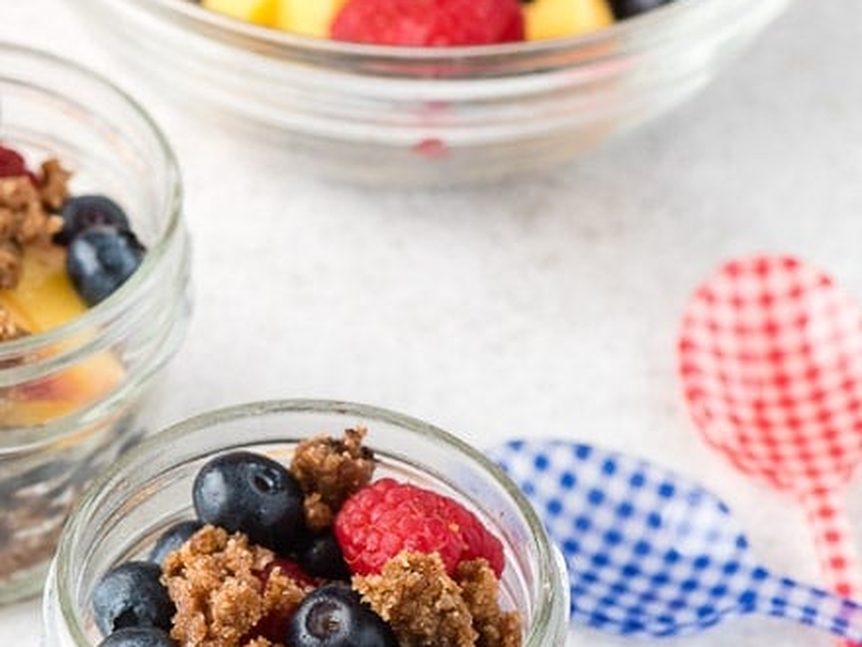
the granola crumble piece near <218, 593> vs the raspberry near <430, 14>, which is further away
raspberry
